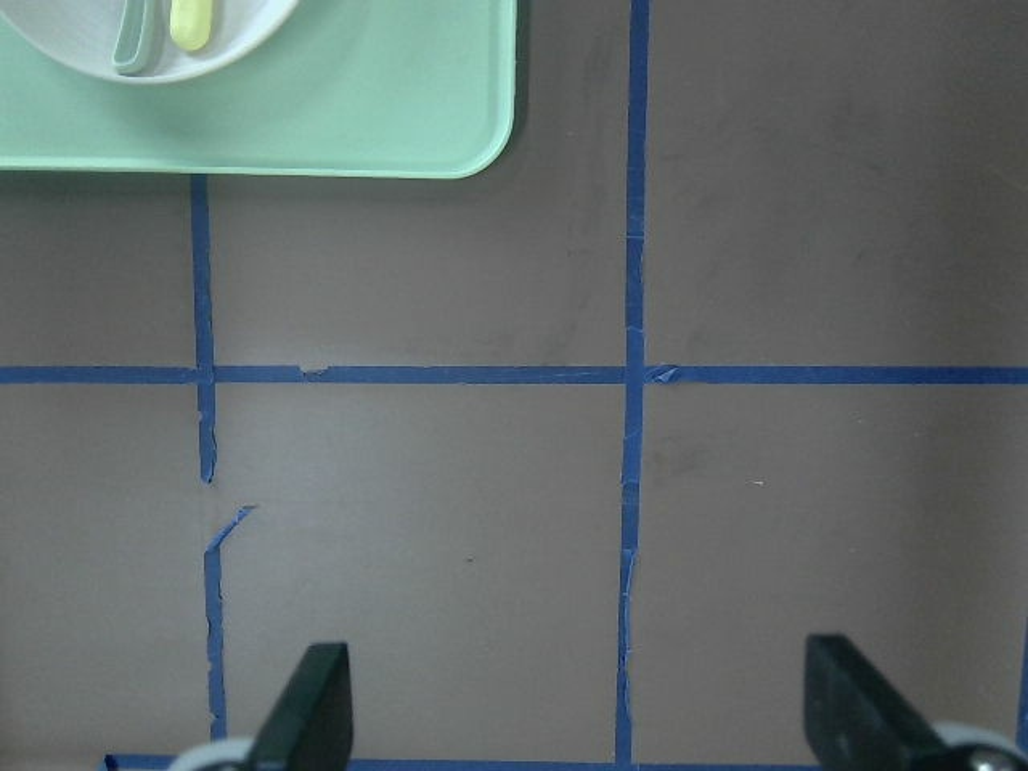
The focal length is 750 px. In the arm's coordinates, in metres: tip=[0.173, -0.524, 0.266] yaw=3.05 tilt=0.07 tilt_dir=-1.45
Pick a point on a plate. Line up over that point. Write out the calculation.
Plate: pixel (73, 31)
Where the gripper would land: (549, 470)
Offset right in the picture ≈ -0.251 m
Offset up in the picture ≈ 0.247 m
Picture right, in the arm's axes = (cos(yaw), sin(yaw)) = (cos(3.05), sin(3.05)) = (-0.996, 0.091)
Picture up, in the arm's axes = (-sin(yaw), cos(yaw)) = (-0.091, -0.996)
Move = offset right × picture right + offset up × picture up = -0.251 × (-0.996, 0.091) + 0.247 × (-0.091, -0.996) = (0.228, -0.269) m
Goal = tip + move = (0.173, -0.524) + (0.228, -0.269) = (0.401, -0.793) m
Length of the move = √(0.228² + (-0.269)²) = 0.353 m
Lined up before the move (within 0.02 m)? 0.353 ≥ 0.02, so no
